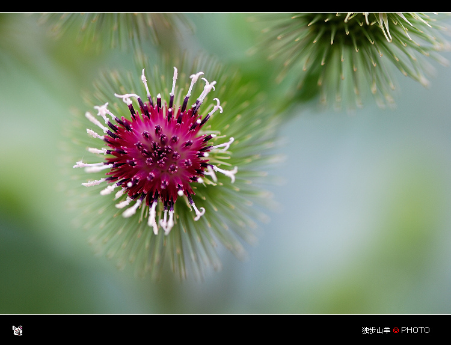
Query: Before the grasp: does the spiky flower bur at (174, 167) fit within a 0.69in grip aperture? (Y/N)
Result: N
